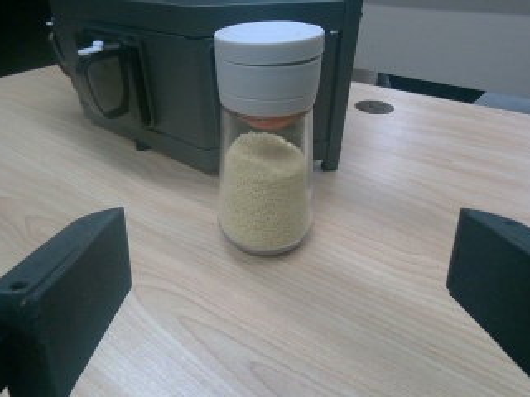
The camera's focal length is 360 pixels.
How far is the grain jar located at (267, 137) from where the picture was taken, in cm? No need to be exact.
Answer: 21 cm
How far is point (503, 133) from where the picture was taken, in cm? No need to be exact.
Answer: 45 cm
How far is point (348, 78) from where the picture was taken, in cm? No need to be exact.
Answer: 30 cm
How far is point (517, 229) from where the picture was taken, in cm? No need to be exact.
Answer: 8 cm
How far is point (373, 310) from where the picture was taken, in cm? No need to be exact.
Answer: 23 cm
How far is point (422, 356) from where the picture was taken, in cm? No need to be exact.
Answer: 20 cm
